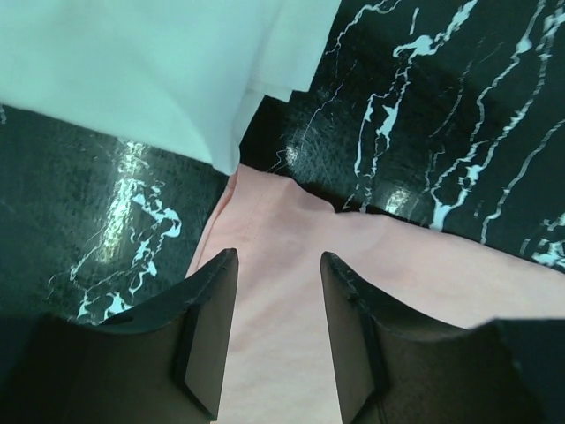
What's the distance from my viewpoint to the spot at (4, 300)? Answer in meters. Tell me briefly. Close to 0.195 metres.
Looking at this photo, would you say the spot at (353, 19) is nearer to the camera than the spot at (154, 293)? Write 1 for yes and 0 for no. 1
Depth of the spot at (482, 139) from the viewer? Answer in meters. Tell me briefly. I'd estimate 0.196 metres.
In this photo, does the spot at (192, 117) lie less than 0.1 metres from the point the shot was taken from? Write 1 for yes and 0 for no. 0
